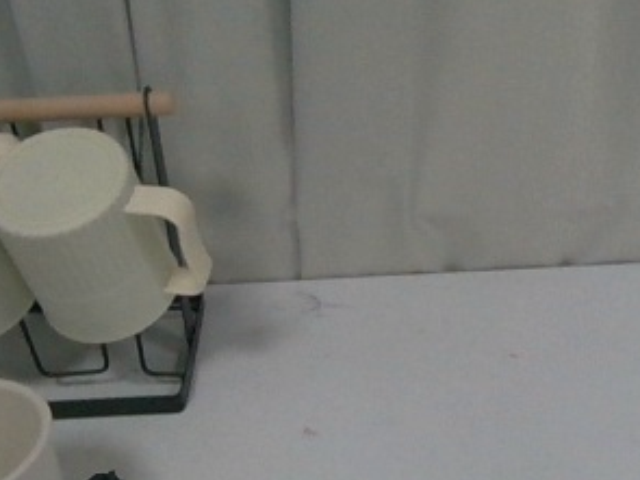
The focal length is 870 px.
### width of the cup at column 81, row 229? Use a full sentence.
The real width of the cup at column 81, row 229 is roughly 0.085 m.

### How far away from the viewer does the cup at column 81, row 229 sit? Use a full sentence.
The cup at column 81, row 229 lies at roughly 0.419 m from the camera.

